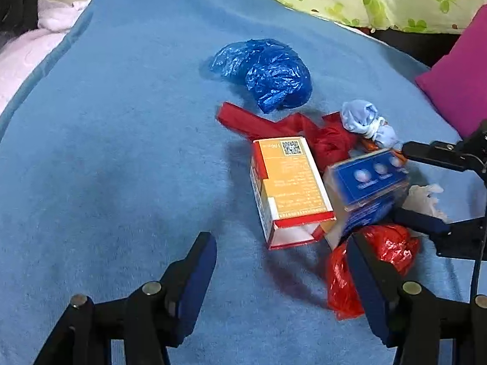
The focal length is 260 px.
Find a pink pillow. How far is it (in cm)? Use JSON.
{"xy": [465, 83], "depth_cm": 42.1}
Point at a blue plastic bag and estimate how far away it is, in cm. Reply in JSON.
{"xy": [266, 66], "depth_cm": 25.7}
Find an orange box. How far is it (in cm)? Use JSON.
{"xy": [292, 202], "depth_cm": 18.7}
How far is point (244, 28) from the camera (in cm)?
37.9
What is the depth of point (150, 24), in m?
0.317
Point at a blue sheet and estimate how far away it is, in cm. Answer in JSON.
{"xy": [108, 161], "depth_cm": 19.3}
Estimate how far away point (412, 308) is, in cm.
6.5
